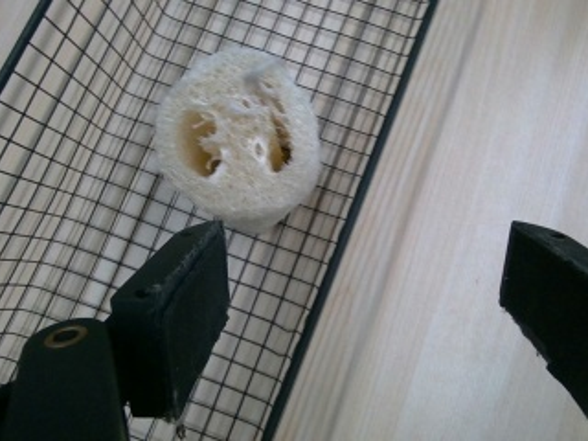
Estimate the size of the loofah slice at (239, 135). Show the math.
True size ≈ 6.2 cm
Edges: (182, 78), (304, 201)
Size in pixels = √((304 - 182)² + (201 - 78)²) = 173 px
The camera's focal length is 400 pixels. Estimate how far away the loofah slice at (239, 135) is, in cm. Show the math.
Distance = focal length × true size / size in pixels = 400 × 6.2 / 173 = 14.3 cm
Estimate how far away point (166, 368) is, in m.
0.07
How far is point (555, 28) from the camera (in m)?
0.24
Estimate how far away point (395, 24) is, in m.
0.24
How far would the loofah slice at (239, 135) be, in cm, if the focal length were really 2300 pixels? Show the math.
Distance = focal length × true size / size in pixels = 2300 × 6.2 / 173 = 82.4 cm
